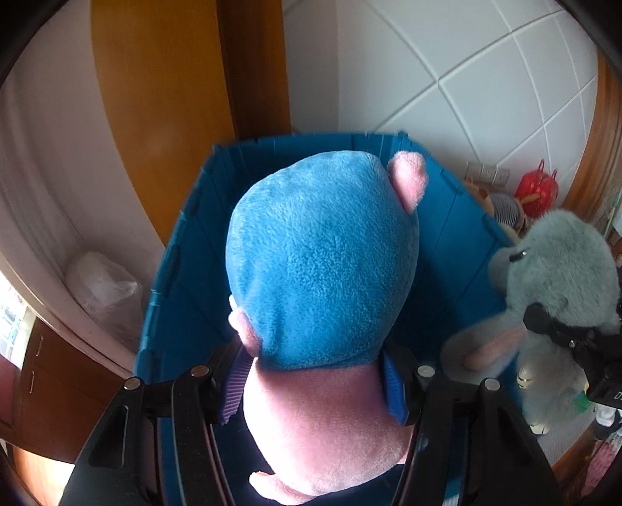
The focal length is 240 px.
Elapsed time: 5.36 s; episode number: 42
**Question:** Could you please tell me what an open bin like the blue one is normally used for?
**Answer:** It is normally used for storing or carrying things.

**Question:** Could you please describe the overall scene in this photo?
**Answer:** A black gripper is holding a pink plush toy with a blue head covering above a blue bin. A grey plush toy sits to the right, with part of another black gripper near it. White quilted-looking panelling and wooden surfaces are visible in the background.

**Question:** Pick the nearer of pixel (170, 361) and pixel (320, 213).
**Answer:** pixel (320, 213)

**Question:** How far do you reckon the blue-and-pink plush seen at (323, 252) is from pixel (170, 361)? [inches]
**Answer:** 6.9

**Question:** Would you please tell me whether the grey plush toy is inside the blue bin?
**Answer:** No, the grey plush toy is outside the bin, on the right.

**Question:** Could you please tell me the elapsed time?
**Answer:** 5.36 s

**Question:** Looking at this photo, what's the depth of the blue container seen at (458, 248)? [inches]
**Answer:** 12.3

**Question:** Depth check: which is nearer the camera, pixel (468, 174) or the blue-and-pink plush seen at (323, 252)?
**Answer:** blue-and-pink plush seen at (323, 252)

